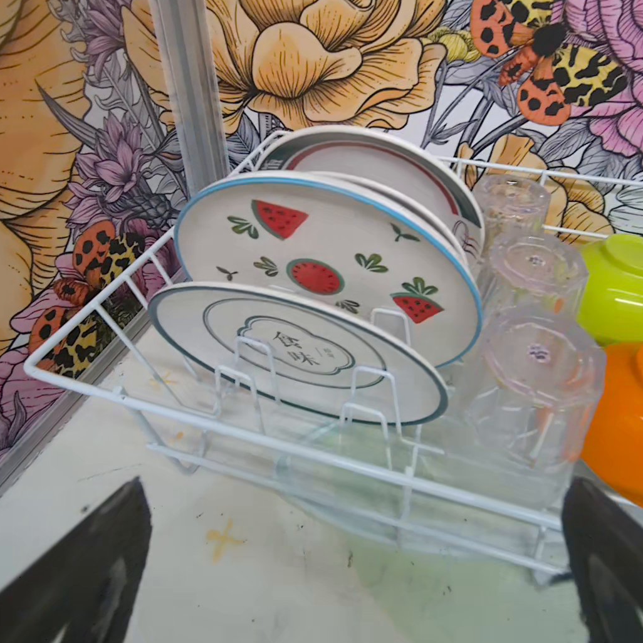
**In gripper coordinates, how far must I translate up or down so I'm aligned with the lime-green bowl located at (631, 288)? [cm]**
Down: 8.5cm

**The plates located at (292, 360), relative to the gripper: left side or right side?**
Left

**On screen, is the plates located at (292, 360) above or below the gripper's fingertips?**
Above

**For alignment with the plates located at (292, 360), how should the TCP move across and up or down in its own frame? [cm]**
Left: 4.1cm, down: 9.0cm

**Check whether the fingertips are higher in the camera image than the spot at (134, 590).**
Yes

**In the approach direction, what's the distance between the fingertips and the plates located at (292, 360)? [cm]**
16.3cm

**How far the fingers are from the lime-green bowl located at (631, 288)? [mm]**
345mm

